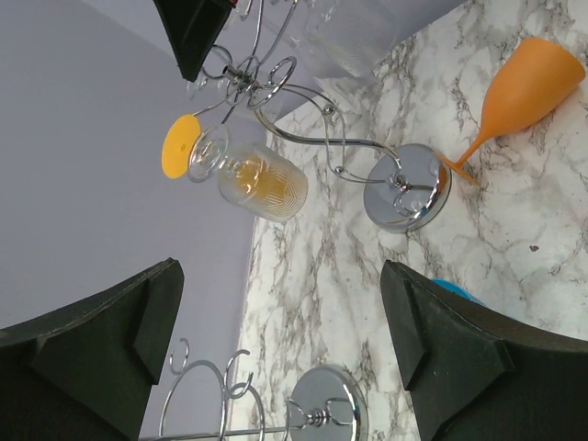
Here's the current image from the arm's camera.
Give an estimate of the distance between pixel (58,194) and pixel (357,158). I need it in metres. Roughly is fine. Answer: 0.53 m
How far off is pixel (252,132) from pixel (175,197) in metres? Roughly is fine. Answer: 0.30 m
Next, the distance between pixel (574,343) and pixel (67,210). I need it in metres. Roughly is fine. Answer: 0.70 m
How far does the camera sit from pixel (105,175) in metres? Roughly is fine. Answer: 0.66 m
From the viewpoint of this shot, is pixel (175,197) under 0.3 m away? Write 1 for yes and 0 for no. Answer: 0
